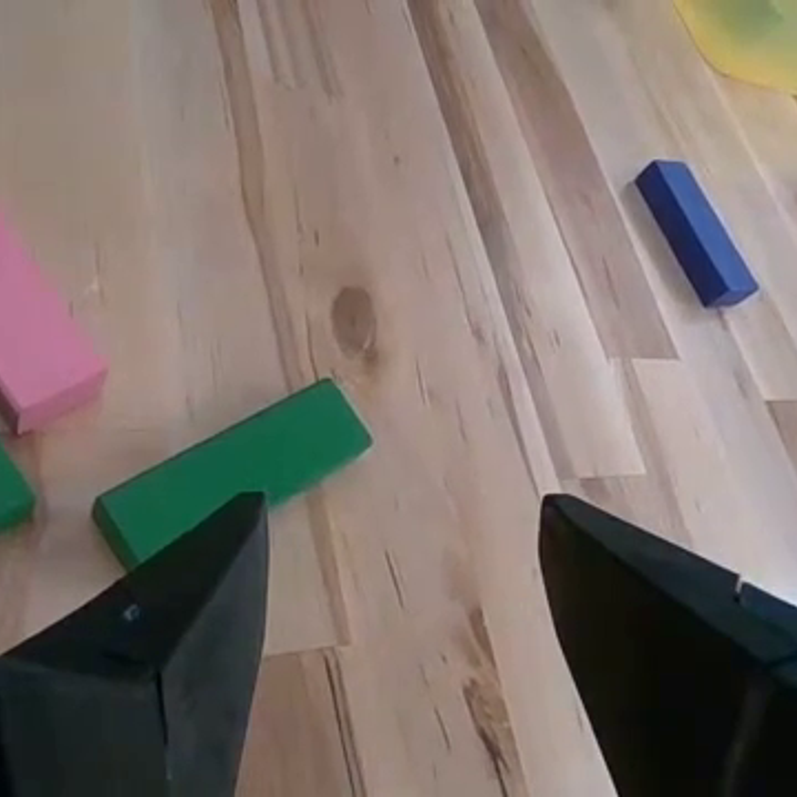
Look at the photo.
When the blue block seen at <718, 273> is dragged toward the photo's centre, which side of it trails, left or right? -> Right
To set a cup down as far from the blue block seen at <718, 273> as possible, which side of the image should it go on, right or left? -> Left
